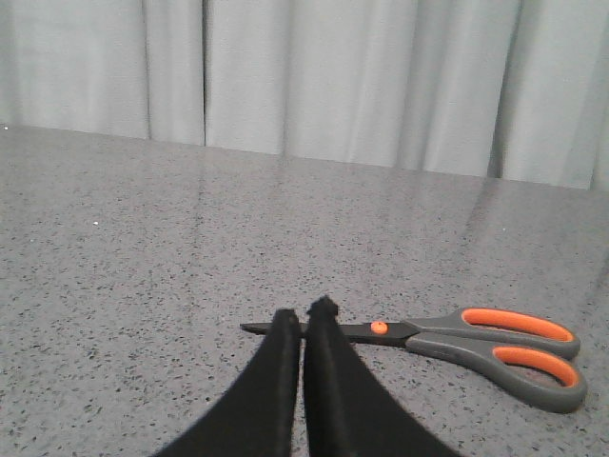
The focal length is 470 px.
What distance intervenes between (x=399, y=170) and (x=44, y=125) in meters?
0.455

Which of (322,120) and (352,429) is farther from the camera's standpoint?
(322,120)

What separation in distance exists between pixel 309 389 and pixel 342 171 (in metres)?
0.504

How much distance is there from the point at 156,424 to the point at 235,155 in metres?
0.428

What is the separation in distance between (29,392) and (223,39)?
0.447 metres

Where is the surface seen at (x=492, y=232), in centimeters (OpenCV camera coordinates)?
(18.5, 2.3, 46.5)

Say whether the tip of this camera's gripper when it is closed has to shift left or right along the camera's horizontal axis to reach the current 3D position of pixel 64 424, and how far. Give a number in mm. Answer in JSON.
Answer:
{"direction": "left", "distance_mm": 100}

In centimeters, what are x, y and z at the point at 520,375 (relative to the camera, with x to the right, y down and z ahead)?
(11.4, 8.8, 25.0)

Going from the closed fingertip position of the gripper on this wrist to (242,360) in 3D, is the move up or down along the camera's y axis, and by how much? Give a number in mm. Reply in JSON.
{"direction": "down", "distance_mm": 46}

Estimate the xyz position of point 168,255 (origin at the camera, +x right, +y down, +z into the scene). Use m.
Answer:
(-0.099, 0.033, 0.342)

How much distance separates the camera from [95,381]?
8.73 inches

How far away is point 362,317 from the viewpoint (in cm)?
30.0

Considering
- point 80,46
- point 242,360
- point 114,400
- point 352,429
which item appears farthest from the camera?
point 80,46

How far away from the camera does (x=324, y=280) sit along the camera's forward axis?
33.7 centimetres

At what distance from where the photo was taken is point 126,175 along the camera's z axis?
19.04 inches

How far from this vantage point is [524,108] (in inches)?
24.75

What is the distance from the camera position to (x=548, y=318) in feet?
1.082

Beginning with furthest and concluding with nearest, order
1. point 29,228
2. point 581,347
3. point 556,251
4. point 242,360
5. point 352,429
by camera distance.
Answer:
point 556,251
point 29,228
point 581,347
point 242,360
point 352,429

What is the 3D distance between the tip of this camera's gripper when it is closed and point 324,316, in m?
0.014

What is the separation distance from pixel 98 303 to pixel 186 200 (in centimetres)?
17.8

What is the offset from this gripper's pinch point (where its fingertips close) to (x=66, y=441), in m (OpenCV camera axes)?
(-0.095, 0.060, 0.074)

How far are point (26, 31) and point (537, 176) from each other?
2.202 ft

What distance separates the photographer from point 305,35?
58.3 centimetres

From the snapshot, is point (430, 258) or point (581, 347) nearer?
point (581, 347)

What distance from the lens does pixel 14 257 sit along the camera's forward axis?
1.027ft

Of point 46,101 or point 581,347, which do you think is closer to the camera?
point 581,347

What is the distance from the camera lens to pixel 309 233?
408 millimetres
